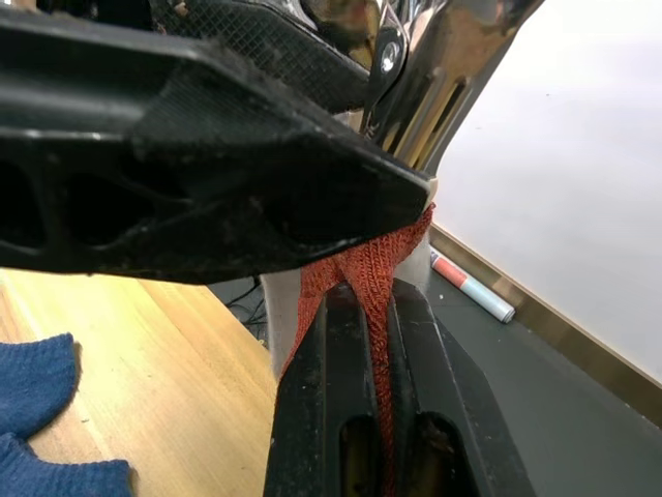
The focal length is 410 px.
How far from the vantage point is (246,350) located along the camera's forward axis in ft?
0.852

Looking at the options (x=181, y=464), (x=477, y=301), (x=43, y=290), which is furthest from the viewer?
(x=477, y=301)

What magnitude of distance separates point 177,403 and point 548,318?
3.168ft

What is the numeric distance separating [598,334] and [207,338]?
0.975 metres

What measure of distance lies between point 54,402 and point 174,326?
0.076 m

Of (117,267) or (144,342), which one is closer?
(117,267)

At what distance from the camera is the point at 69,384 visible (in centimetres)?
23.4

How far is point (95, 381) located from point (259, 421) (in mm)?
104

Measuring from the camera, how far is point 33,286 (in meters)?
0.289

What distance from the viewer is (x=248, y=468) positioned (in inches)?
8.28

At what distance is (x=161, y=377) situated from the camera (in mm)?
245

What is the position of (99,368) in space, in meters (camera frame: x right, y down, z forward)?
(-0.145, 0.076, 0.248)

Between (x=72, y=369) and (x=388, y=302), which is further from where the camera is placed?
(x=72, y=369)

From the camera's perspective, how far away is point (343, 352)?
63mm

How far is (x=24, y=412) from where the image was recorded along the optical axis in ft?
0.726

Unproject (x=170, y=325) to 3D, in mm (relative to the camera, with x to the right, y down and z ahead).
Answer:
(-110, 54, 271)

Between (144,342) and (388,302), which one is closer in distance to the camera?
(388,302)

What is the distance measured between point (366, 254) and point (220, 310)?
22.6 cm

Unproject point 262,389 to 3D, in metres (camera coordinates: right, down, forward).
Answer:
(-0.042, 0.087, 0.241)

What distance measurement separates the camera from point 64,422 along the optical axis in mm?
224

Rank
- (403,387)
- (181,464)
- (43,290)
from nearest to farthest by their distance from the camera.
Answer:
(403,387) < (181,464) < (43,290)

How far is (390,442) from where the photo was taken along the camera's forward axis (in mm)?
60

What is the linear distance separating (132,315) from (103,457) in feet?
0.301
